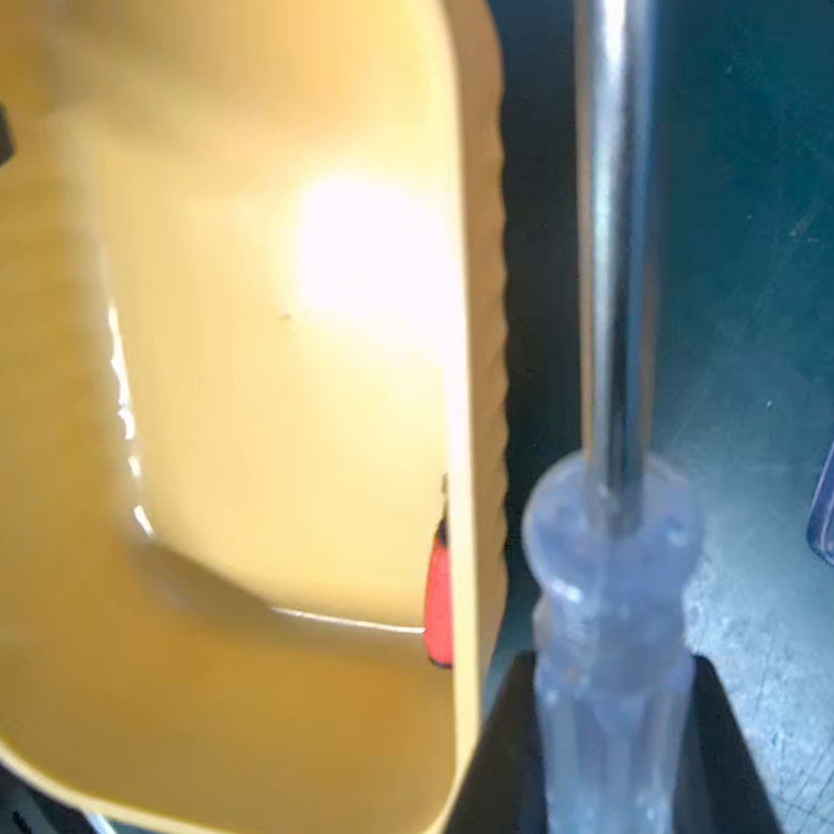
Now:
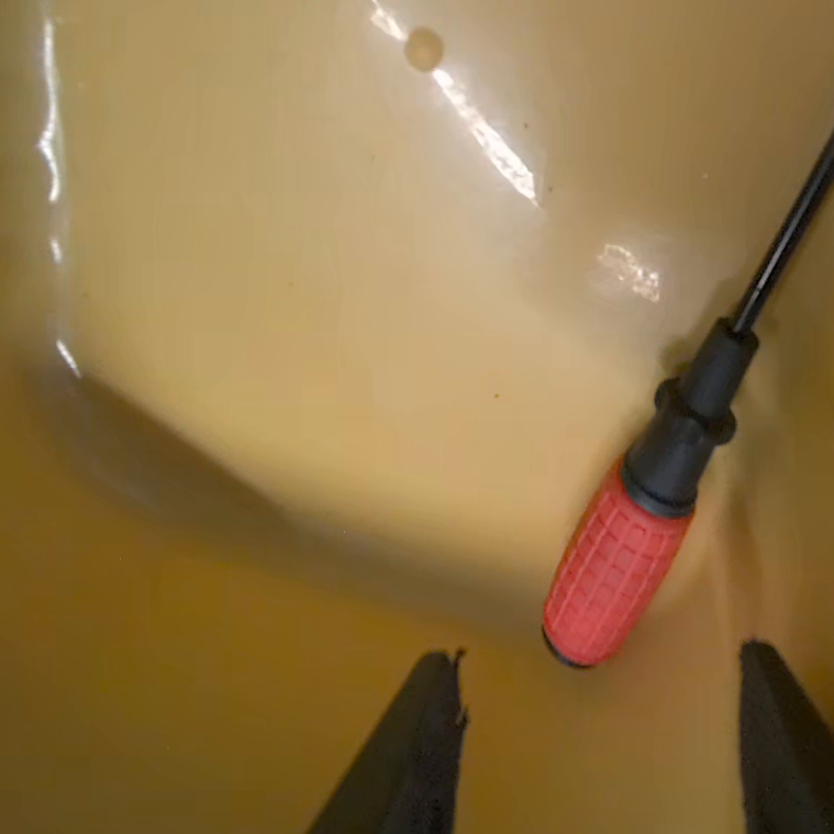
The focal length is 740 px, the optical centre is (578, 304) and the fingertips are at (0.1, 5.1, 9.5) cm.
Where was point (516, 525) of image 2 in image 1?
[395, 592]
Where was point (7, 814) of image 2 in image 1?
[145, 788]
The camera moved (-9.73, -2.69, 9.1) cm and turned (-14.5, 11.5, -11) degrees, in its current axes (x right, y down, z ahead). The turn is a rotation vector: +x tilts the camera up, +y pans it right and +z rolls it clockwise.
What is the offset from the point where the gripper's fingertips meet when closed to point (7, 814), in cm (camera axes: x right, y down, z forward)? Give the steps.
In image 1: (145, 788)
Lens distortion: small
Without the rotation = (145, 788) rotated by (14.5, -11.5, 11) degrees = (-89, 503)
Disparity in y = 503 - 814 = -311 px
Pixels from centre = 503 - 304 = 199 px
Depth = (focal length * move down - pixels from centre * move ahead) / disparity = (740 * (-2.69) - 199 * 9.1) / (-311) = (-1990.6 - 1810.9) / (-311) = -3801.5 / (-311) = 12.2 cm
Right of the camera ~ -9.5 cm
Down from the camera ~ 7.9 cm
From the fingertips = (right, down, depth) - fingertips = (-9.5, 7.9, 12.2) - (0.1, 5.1, 9.5) = (-9.6, 2.8, 2.7) cm
Would the fingertips close on that exact spot? no
